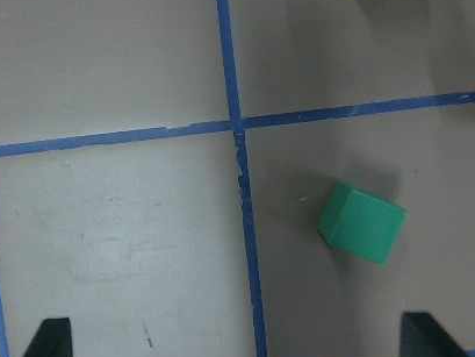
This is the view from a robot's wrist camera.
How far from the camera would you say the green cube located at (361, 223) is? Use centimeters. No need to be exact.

Close to 44 cm.

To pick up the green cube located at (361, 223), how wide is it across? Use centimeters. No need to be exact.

Somewhere near 6 cm.

